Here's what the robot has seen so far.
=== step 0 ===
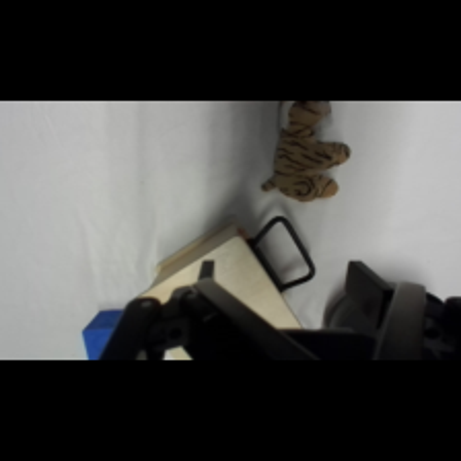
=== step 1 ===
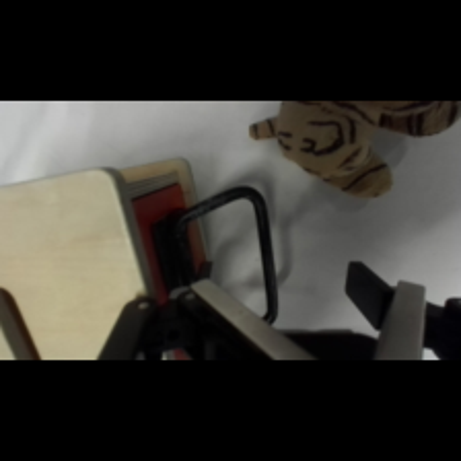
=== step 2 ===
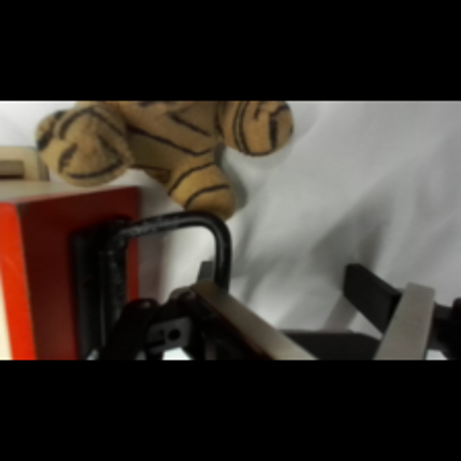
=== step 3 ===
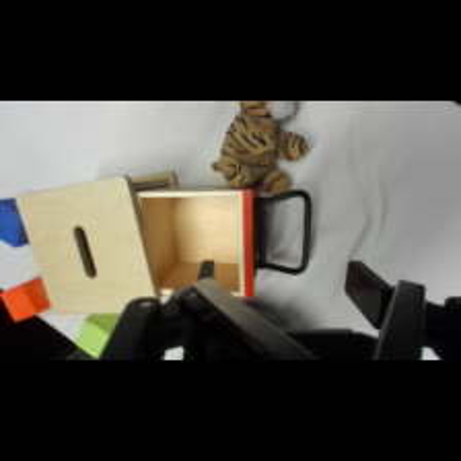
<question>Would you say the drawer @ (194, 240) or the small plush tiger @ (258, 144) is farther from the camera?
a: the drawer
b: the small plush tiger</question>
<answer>a: the drawer</answer>
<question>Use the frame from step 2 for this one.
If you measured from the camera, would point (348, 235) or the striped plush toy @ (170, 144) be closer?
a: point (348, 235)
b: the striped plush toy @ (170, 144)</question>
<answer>b: the striped plush toy @ (170, 144)</answer>
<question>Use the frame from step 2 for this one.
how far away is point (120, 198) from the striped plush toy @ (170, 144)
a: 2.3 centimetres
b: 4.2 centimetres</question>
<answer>b: 4.2 centimetres</answer>
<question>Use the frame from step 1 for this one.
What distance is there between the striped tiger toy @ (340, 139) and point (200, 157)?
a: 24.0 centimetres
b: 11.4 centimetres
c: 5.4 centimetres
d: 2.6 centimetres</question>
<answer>b: 11.4 centimetres</answer>
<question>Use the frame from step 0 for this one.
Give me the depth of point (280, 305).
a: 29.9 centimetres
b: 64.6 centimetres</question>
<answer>a: 29.9 centimetres</answer>
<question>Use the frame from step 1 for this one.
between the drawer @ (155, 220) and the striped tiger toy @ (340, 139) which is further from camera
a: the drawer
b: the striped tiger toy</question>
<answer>a: the drawer</answer>
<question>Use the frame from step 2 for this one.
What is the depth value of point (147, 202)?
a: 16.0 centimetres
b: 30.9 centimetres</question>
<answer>a: 16.0 centimetres</answer>
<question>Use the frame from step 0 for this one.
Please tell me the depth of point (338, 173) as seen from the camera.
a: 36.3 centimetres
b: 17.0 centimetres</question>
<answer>a: 36.3 centimetres</answer>
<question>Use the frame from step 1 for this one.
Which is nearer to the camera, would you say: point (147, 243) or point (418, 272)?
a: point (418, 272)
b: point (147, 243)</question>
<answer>b: point (147, 243)</answer>
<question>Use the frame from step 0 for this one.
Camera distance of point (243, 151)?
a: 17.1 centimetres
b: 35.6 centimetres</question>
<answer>b: 35.6 centimetres</answer>
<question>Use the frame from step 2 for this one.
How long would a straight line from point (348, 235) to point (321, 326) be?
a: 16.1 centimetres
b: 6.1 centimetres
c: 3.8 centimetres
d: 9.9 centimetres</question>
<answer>b: 6.1 centimetres</answer>
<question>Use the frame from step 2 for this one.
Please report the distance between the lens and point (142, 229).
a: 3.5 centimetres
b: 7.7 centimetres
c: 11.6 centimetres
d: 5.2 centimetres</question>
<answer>c: 11.6 centimetres</answer>
